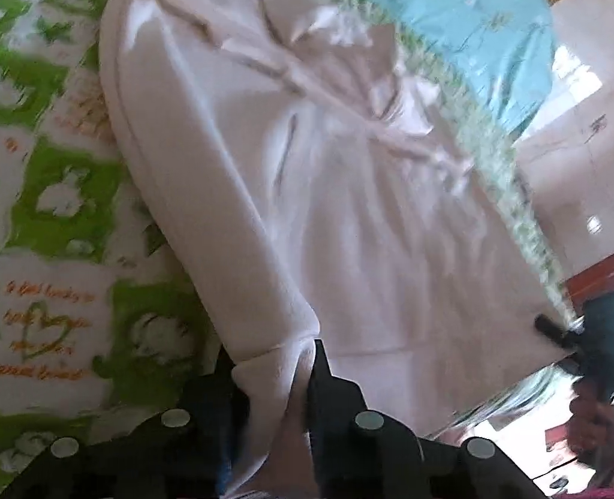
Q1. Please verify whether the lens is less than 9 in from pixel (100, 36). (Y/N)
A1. Y

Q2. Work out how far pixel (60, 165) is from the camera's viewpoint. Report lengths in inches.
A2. Around 4.1 in.

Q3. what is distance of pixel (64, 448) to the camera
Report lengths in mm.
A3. 60 mm or so.

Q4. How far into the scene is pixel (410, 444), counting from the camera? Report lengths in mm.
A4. Its depth is about 69 mm.

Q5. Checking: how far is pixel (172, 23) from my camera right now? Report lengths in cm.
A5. It's roughly 18.8 cm from the lens.

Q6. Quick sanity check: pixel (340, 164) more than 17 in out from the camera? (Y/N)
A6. N

